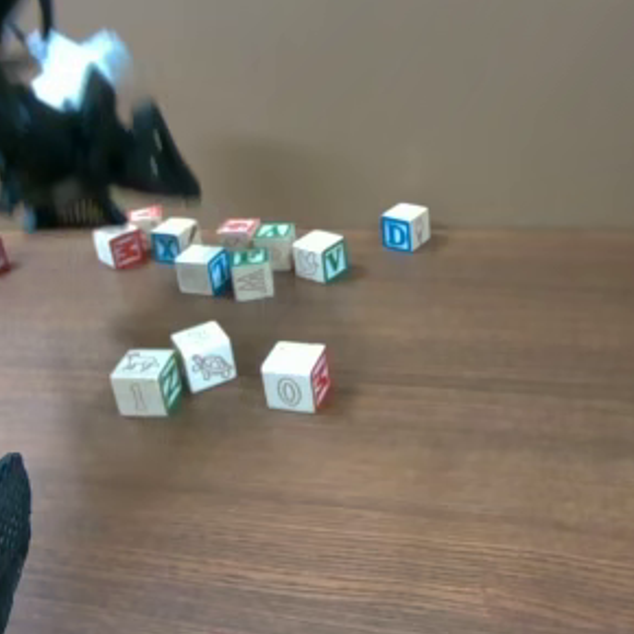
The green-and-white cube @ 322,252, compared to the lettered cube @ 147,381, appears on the right side in the image.
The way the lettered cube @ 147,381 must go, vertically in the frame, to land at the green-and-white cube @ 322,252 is up.
